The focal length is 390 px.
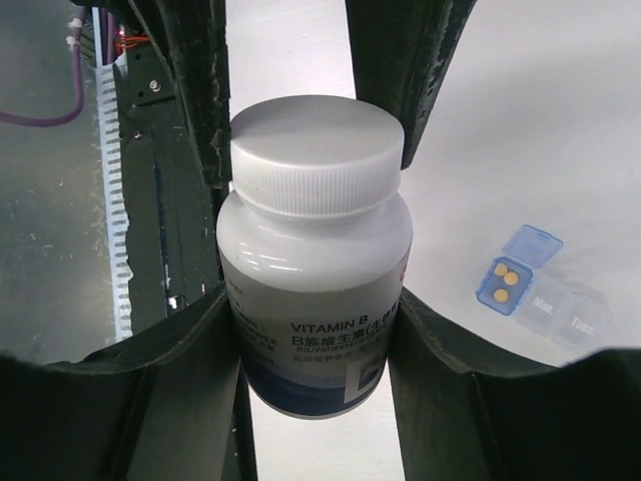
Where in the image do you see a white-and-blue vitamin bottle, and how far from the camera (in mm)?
[314, 281], 85 mm

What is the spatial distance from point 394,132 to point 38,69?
530 millimetres

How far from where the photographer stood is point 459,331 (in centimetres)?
9.4

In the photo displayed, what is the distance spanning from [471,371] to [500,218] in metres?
0.277

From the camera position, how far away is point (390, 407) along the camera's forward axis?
32.9 centimetres

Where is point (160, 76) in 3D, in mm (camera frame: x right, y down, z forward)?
(-164, -166, 395)

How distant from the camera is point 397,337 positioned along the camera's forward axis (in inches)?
4.56

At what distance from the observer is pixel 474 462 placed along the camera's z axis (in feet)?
0.207

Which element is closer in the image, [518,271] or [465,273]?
[518,271]

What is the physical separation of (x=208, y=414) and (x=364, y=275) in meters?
0.055

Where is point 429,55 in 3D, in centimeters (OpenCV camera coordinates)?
(2.3, -3.9, 8.2)

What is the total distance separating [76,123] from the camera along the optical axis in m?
0.430

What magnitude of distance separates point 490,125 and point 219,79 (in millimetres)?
295

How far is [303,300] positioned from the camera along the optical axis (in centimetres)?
8.7

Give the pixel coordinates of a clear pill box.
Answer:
(566, 316)

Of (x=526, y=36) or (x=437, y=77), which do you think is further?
(x=526, y=36)

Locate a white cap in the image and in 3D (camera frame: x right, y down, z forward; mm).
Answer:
(314, 150), at (-1, -18, 77)

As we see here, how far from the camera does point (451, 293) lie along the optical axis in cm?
31.9

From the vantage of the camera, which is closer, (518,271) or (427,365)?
(427,365)

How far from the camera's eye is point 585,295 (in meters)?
0.292
